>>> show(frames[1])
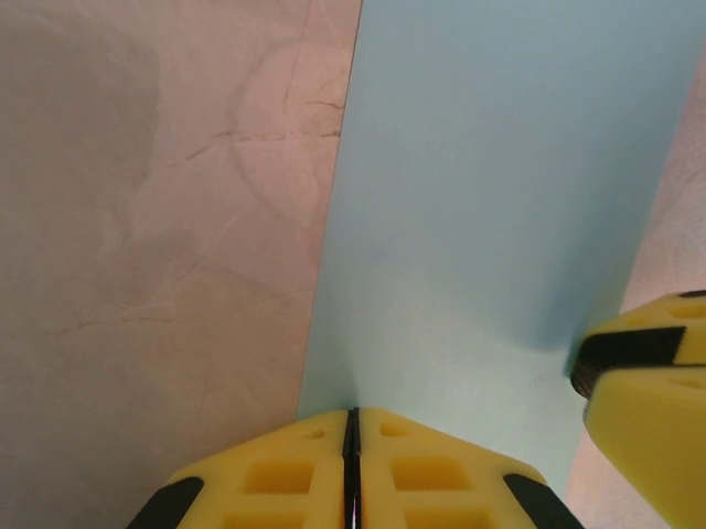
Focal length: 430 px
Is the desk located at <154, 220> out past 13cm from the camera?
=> No.
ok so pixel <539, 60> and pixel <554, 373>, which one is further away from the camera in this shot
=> Pixel <554, 373>.
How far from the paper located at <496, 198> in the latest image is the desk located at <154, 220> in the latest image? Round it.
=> 7cm.
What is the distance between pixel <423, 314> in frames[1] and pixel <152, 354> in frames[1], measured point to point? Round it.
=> 6cm.
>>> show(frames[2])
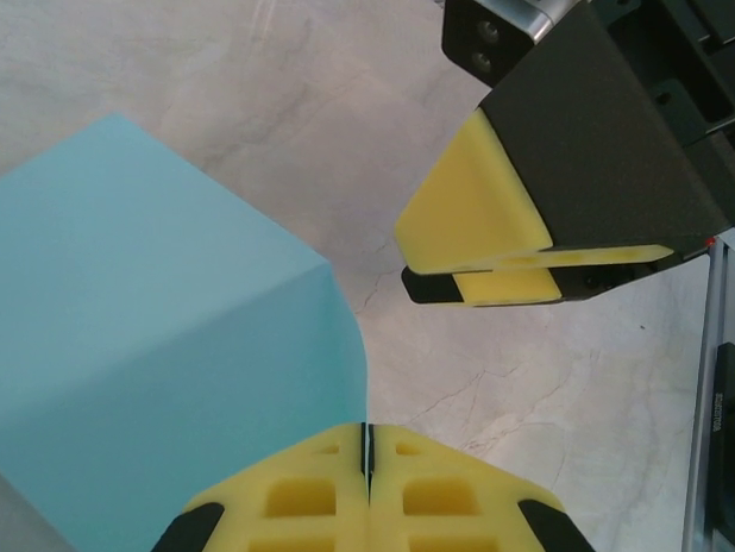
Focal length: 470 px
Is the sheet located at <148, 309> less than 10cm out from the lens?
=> No.
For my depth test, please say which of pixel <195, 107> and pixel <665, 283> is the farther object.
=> Pixel <665, 283>.
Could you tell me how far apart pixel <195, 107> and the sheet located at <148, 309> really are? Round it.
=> 15cm.
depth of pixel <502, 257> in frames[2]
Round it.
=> 11cm.
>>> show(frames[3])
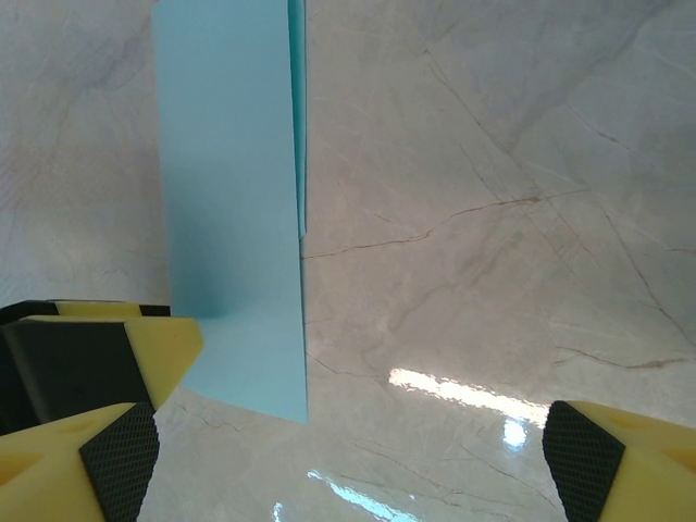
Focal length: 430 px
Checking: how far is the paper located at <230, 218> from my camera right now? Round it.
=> 21cm.
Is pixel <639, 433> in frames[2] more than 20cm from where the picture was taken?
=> Yes.
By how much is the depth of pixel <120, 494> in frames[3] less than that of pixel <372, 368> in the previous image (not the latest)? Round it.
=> 17cm.
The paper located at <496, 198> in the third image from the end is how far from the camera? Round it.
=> 10cm.
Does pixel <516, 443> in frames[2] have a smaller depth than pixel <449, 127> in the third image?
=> No.
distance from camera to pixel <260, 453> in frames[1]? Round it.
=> 7cm.
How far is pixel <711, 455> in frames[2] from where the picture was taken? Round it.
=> 34cm.
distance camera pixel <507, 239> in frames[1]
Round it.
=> 11cm.
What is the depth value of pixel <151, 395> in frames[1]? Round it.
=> 7cm.
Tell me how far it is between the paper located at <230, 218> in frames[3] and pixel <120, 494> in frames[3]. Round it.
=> 14cm.
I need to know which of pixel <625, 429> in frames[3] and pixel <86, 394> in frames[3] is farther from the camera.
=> Pixel <86, 394> in frames[3].
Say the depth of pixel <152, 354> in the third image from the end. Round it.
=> 7cm.
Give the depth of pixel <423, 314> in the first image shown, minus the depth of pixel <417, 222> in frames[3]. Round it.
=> -5cm.
